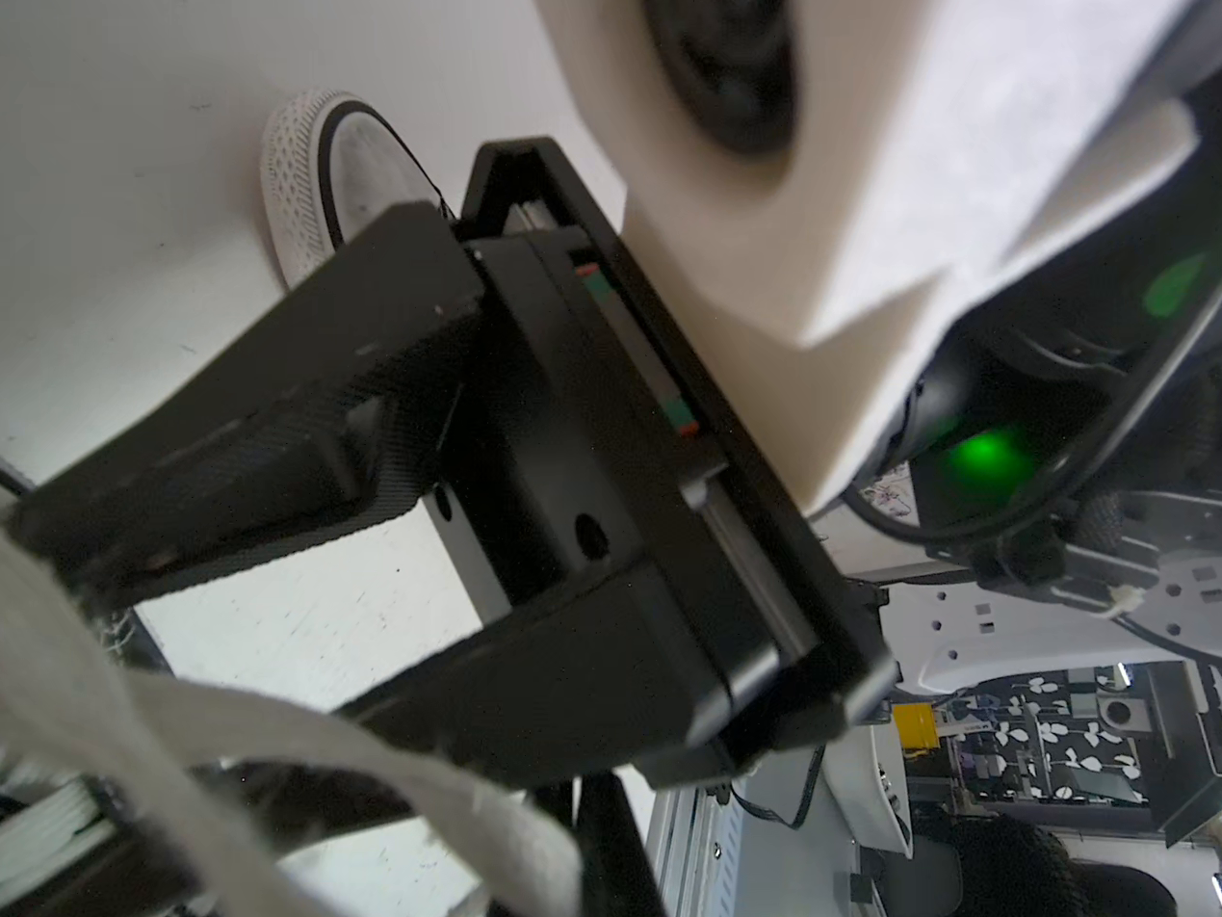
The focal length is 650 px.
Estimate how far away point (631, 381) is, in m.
0.089
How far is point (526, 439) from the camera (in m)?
0.097
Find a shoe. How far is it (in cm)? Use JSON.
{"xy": [341, 168], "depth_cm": 21.7}
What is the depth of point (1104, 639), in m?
0.367
